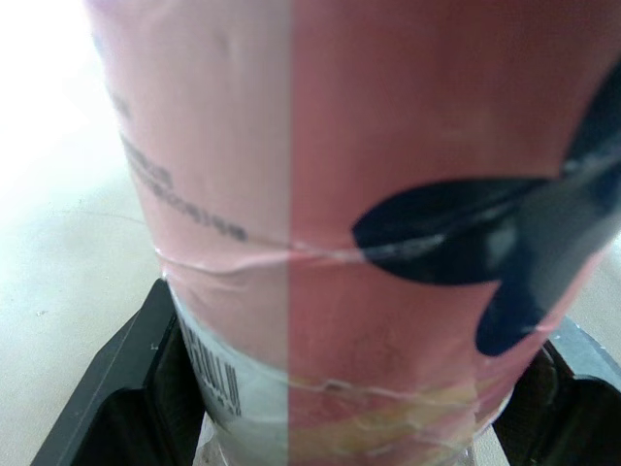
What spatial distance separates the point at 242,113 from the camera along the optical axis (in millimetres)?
44

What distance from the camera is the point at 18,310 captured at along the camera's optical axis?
0.109 meters

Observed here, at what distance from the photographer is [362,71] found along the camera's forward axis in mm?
42

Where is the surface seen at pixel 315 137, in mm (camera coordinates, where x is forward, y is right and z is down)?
(44, 1, -11)

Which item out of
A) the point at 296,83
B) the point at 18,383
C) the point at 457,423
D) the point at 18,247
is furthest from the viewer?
the point at 18,247

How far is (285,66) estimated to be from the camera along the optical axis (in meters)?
0.041

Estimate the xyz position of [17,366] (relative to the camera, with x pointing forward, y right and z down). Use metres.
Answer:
(0.098, -0.077, 0.035)

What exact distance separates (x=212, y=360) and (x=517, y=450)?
0.192 feet

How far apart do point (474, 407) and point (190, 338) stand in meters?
0.049

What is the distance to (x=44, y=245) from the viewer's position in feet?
0.418

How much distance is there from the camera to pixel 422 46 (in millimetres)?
41

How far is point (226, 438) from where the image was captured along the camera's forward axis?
7.0cm

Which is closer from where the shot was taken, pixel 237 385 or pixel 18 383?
pixel 237 385

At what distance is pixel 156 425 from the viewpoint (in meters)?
0.062

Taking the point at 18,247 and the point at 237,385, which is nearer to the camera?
the point at 237,385

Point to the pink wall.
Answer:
[340, 193]

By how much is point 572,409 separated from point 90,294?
123 millimetres
